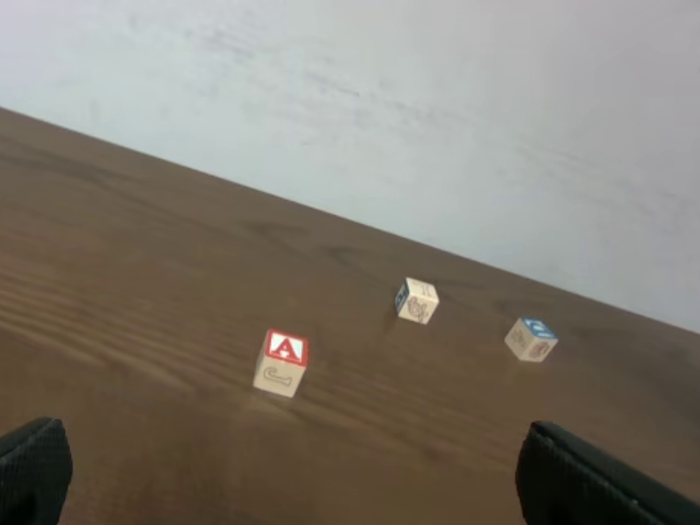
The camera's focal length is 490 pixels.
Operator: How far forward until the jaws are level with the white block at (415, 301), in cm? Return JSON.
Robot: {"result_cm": 32.9}
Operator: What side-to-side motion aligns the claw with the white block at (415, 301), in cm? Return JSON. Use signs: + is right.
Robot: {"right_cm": 11.6}
